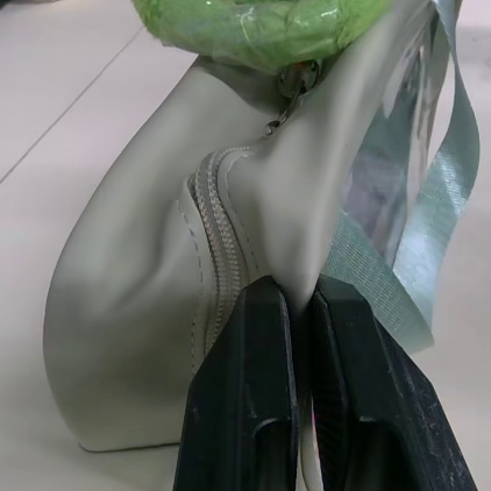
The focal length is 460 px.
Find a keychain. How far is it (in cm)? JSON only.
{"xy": [263, 13], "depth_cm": 11.7}
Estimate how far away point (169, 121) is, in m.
0.135
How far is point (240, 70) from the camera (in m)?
0.138
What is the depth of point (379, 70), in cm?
12.0
